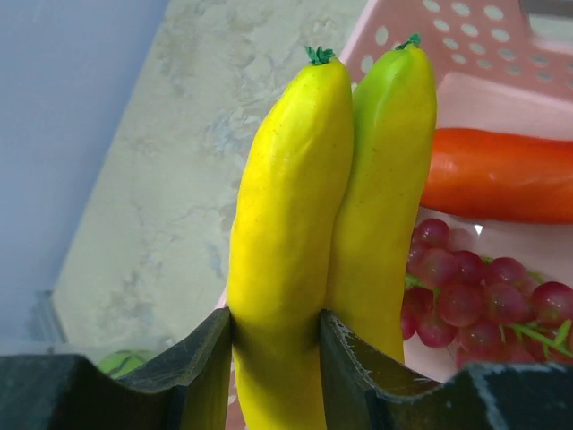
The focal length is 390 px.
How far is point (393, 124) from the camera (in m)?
0.108
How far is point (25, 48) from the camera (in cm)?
44.6
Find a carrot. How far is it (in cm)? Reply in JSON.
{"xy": [511, 178], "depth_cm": 17.5}
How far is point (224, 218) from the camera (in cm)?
35.6
